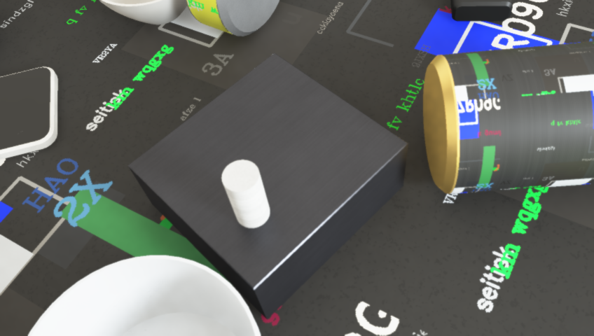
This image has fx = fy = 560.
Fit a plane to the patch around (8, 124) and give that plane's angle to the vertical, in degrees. 90 degrees
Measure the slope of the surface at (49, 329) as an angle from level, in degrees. 89 degrees
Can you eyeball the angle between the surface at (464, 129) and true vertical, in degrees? 47 degrees
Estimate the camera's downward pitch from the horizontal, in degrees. 56 degrees
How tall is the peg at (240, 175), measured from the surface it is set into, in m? 0.034 metres
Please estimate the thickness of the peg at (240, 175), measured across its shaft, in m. 0.017 metres
